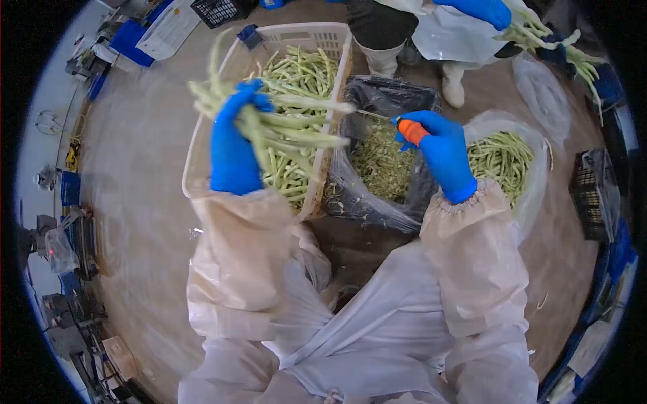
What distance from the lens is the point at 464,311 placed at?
22.9 cm

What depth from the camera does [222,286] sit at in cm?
21.7

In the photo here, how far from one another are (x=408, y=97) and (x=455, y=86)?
288 mm

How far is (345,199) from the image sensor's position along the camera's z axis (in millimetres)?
506

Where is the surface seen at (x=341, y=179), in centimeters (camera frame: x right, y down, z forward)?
(3.1, -6.1, 51.1)

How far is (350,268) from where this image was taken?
70.9 cm

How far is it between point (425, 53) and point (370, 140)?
33.8cm

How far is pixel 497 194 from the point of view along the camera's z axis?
7.44 inches

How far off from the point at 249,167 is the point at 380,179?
1.545 ft

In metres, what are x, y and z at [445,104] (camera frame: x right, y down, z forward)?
(0.498, -0.431, 0.712)

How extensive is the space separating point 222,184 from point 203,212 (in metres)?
0.042

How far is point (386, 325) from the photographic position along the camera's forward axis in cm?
33.0

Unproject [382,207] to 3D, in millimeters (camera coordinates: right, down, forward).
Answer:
(132, 8, 503)

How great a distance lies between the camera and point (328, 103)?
232mm

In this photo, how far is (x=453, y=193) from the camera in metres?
0.225

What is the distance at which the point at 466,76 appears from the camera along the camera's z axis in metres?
0.695

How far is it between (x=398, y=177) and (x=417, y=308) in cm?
40.7
